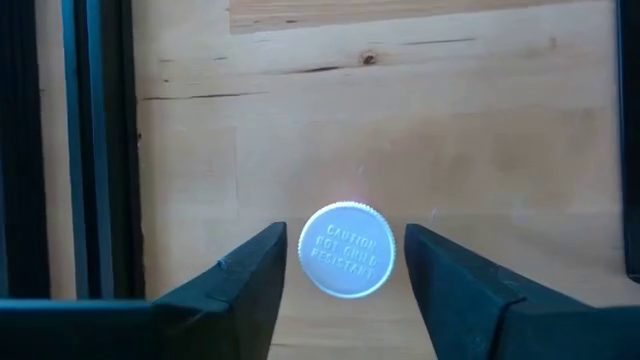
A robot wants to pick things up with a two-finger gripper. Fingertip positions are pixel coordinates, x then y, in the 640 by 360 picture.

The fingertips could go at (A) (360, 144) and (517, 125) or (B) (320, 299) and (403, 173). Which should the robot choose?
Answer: B

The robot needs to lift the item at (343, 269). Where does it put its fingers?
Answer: [[288, 212], [419, 252]]

